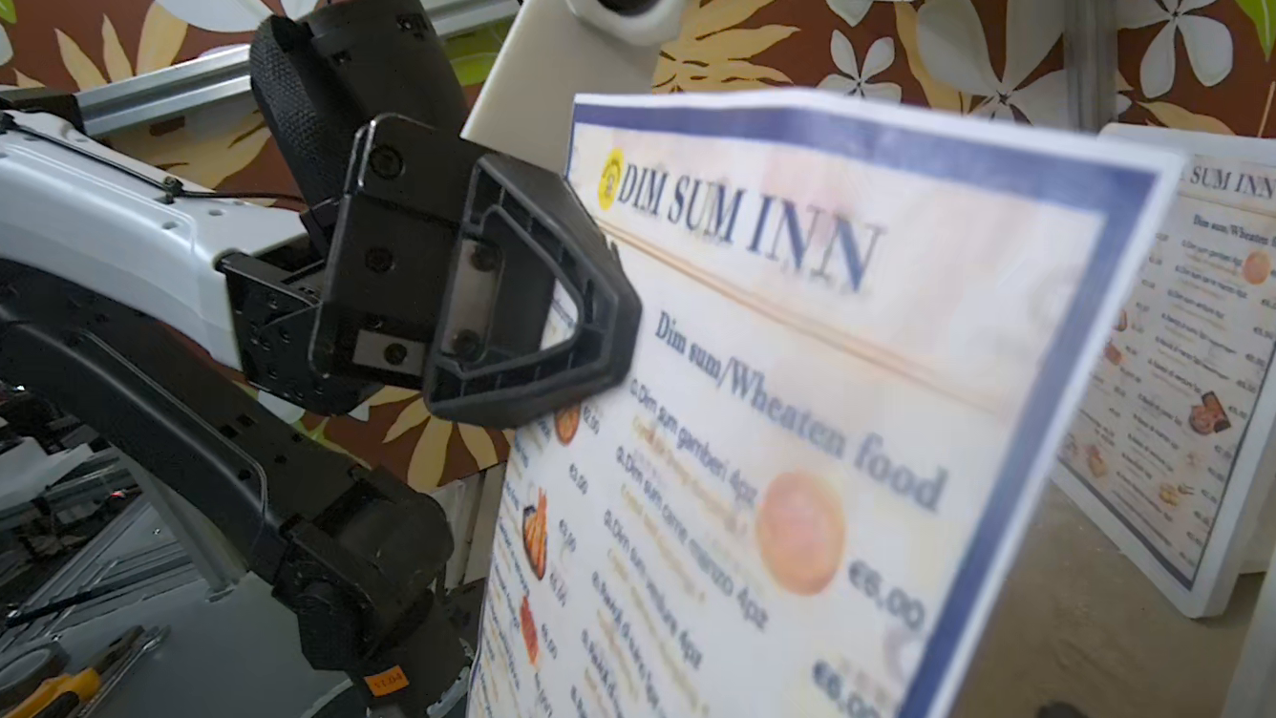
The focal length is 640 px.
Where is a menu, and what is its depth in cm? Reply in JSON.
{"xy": [1182, 368], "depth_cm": 33.7}
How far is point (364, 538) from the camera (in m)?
0.365
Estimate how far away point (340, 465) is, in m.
0.381
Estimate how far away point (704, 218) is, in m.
0.106
